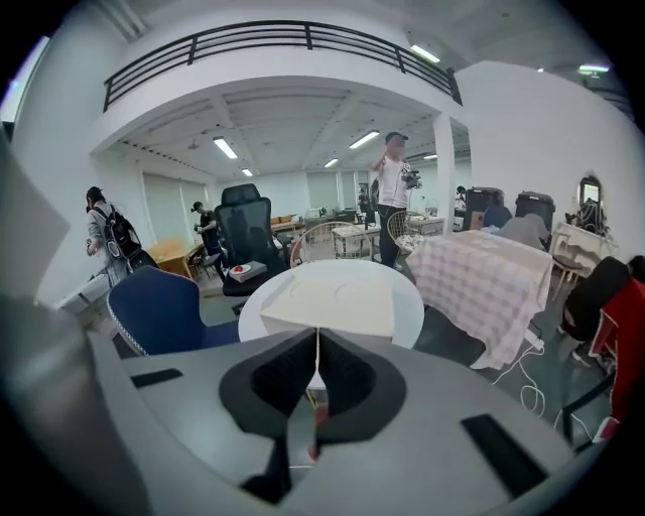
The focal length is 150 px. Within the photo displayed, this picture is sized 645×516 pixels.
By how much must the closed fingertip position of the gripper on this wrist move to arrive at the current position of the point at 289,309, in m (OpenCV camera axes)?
(-0.049, 0.043, 0.159)

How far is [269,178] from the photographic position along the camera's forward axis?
4.868 meters

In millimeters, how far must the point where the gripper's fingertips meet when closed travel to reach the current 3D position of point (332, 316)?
139

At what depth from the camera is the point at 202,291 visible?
6.581ft

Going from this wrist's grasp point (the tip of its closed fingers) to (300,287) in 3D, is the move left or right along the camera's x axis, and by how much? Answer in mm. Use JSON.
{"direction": "left", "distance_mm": 36}

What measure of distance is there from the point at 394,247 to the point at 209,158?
498.9 centimetres

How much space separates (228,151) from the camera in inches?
102.31

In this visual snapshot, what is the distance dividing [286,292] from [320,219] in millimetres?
3934

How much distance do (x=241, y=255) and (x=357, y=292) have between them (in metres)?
1.296

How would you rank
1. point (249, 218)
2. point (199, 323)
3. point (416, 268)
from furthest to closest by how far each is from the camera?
point (249, 218)
point (416, 268)
point (199, 323)

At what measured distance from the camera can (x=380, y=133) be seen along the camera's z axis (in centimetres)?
321.9

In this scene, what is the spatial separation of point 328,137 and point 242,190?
305.4 cm

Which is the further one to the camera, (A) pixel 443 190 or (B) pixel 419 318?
(A) pixel 443 190

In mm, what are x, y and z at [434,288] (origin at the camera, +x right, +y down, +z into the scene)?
(639, 178, 726)

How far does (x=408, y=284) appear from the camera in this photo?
1.260 ft

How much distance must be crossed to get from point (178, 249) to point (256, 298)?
3.623 meters

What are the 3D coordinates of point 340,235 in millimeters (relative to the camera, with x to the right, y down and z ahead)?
(247, -272, 1886)

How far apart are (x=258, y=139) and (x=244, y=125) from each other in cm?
81.1

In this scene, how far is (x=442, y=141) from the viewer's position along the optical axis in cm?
177.1

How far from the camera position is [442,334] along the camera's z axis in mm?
839

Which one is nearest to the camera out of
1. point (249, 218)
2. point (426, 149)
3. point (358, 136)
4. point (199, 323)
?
point (199, 323)

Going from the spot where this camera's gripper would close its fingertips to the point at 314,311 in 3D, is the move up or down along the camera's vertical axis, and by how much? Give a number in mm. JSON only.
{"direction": "down", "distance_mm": 42}

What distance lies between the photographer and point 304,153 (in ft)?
14.681

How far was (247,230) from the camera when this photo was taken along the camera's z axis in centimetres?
129.2

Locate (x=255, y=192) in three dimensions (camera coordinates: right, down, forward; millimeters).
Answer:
(-592, -584, 1269)

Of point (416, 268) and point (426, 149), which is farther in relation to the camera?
point (426, 149)

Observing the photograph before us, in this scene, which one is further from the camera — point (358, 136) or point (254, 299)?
point (358, 136)
